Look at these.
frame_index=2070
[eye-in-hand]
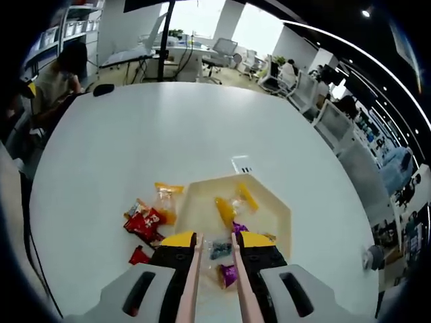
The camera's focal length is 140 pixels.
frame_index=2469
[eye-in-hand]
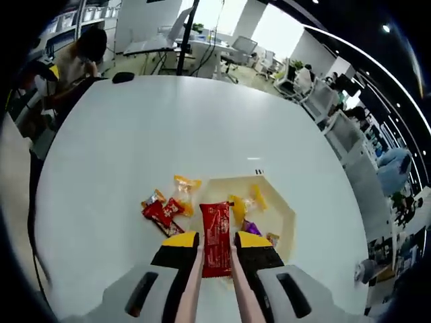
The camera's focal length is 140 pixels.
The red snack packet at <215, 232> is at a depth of 12.9cm.
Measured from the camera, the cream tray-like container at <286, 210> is 26.2cm away.
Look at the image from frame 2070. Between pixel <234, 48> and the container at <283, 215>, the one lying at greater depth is pixel <234, 48>.
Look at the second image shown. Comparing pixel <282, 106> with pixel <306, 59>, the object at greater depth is pixel <306, 59>.
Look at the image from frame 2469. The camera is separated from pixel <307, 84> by 217.5cm.
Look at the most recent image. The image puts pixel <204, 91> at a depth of 48.0cm.
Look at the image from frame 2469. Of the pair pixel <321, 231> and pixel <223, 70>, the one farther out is pixel <223, 70>.
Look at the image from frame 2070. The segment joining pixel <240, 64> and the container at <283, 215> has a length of 471.8cm.
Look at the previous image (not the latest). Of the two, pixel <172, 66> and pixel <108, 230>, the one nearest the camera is pixel <108, 230>.
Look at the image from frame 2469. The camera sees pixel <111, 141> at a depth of 26.4cm.
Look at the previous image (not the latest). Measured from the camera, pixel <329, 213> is 30.9cm away.
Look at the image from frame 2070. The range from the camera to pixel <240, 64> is 358.2cm.
